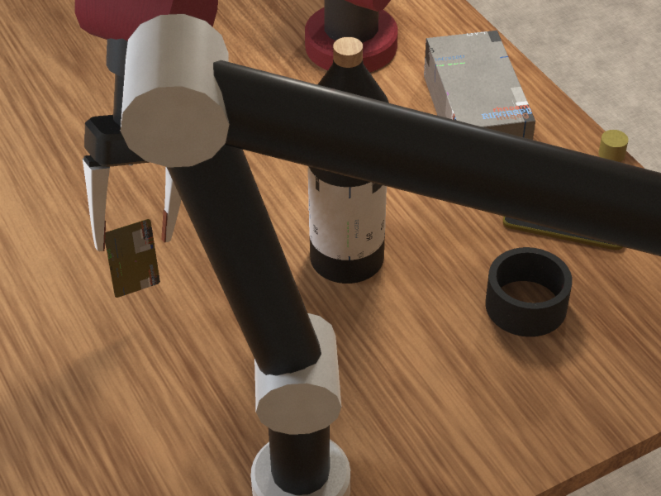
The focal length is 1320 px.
What's the camera depth reading for the cylinder near (613, 145)?
a: 5.4 feet b: 2.6 feet c: 11.4 feet

a

Estimate the camera's range to the card near (132, 258).
a: 13.3 feet b: 4.7 feet c: 7.9 feet d: 22.3 feet

b

Depth order question: does the box near (477, 83) come after pixel (604, 162) going away from the camera?
a: No b: Yes

b

Now determine: pixel (5, 122) or pixel (516, 249), which is farther from the camera?
a: pixel (5, 122) b: pixel (516, 249)

a

Verify: pixel (440, 99) has smaller depth from the camera than pixel (525, 303).
a: No b: Yes

a

